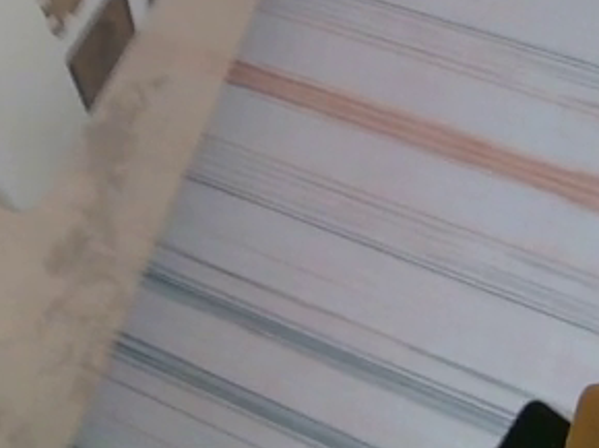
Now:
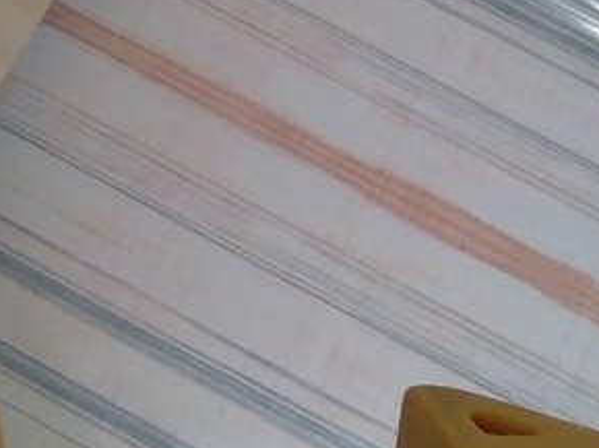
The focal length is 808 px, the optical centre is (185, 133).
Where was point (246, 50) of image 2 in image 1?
[424, 76]
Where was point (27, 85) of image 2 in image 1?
[221, 142]
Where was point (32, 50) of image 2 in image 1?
[220, 109]
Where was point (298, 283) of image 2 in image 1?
[514, 298]
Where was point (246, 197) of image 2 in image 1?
[446, 218]
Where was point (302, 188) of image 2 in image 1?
[503, 203]
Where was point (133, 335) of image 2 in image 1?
[354, 365]
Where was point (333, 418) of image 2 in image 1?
hidden
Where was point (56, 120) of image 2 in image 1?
[252, 170]
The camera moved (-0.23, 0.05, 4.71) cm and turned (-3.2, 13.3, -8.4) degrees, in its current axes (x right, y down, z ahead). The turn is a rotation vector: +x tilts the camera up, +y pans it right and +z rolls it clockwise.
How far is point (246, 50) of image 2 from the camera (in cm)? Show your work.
Same point in image 1: (424, 76)
Lens distortion: small
Without the rotation = (424, 76) rotated by (3.2, -13.3, 8.4) degrees = (240, 55)
Shift in x = 240 - 246 = -6 px, too small to triangulate
Depth by eye ≈ 78.4 cm
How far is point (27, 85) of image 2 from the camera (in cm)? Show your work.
Same point in image 1: (221, 142)
Lens distortion: small
Without the rotation = (221, 142) rotated by (3.2, -13.3, 8.4) degrees = (34, 88)
Shift in x = 34 - 27 = 7 px, too small to triangulate
Depth by eye ≈ 76.2 cm
